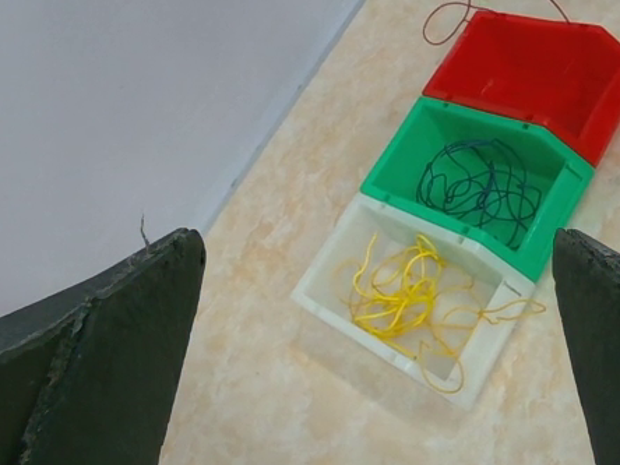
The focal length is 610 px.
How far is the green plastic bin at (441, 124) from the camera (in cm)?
58.8
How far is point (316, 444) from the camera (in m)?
0.554
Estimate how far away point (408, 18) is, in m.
0.817
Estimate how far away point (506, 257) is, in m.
0.508
